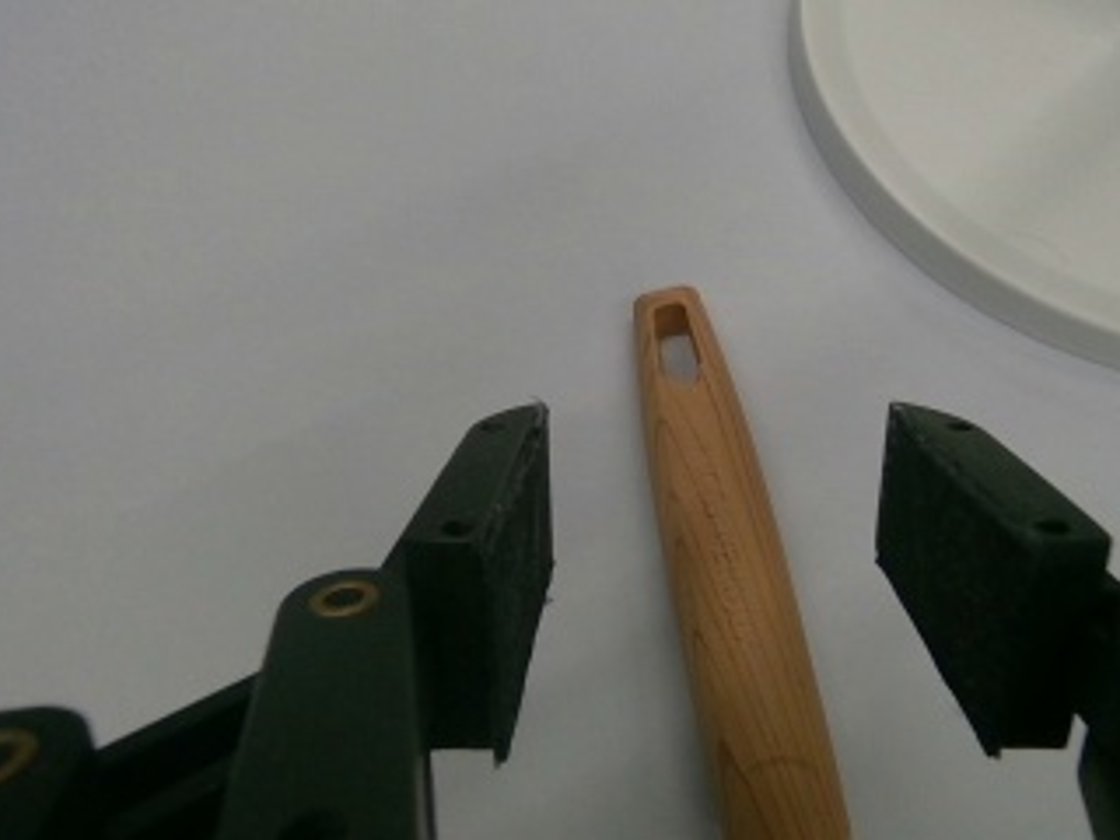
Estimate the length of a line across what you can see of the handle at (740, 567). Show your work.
Real span ≈ 2.2 cm
Edges: (670, 584), (783, 557)
Apparent span = √((783 - 670)² + (584 - 557)²) = 116 px
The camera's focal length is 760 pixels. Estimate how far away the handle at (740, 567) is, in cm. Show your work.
Depth = focal length · real span / apparent span = 760 · 2.2 / 116 = 14.4 cm
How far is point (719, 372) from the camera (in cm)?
16.4
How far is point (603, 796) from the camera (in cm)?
14.5
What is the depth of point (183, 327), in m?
0.184
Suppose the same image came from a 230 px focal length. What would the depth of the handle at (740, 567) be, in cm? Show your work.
Depth = focal length · real span / apparent span = 230 · 2.2 / 116 = 4.4 cm
